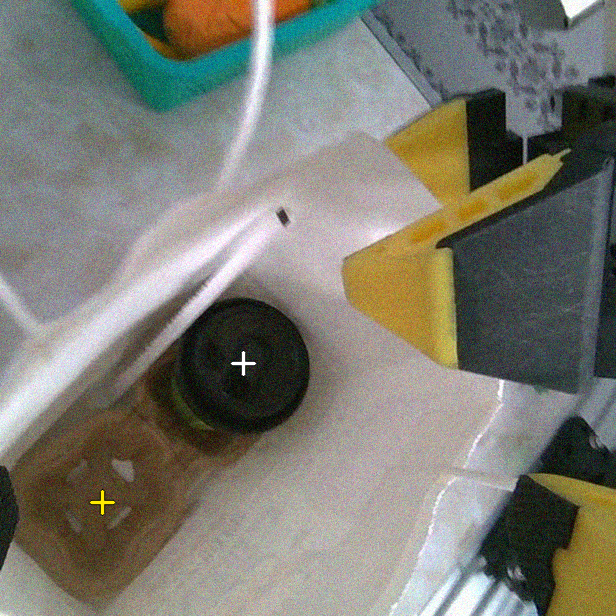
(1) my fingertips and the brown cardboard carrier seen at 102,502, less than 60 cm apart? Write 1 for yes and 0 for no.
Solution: 1
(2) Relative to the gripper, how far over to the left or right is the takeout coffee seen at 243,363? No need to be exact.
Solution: About 1 cm left.
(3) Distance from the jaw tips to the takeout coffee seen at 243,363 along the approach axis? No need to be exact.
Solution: Something like 20 cm.
